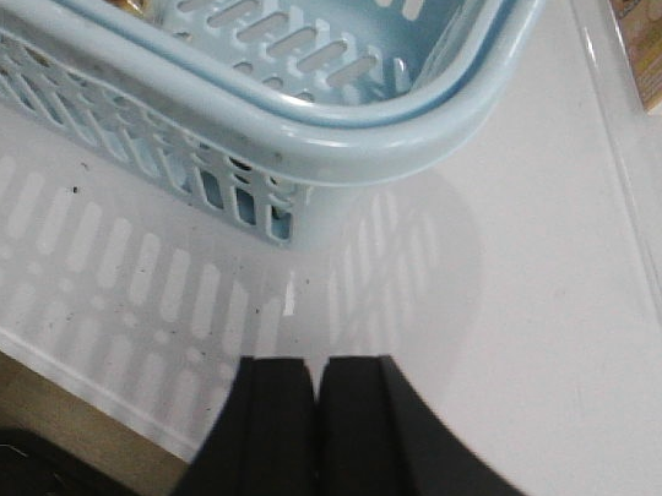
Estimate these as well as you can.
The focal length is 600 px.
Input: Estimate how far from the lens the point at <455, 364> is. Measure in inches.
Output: Approx. 13.3 in
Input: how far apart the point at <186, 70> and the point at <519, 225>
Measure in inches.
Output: Approx. 10.2 in
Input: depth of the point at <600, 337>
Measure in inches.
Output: Approx. 14.0 in
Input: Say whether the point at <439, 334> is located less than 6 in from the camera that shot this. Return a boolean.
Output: False
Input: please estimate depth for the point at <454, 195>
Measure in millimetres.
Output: Approx. 375 mm
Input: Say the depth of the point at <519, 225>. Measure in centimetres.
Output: Approx. 37.3 cm
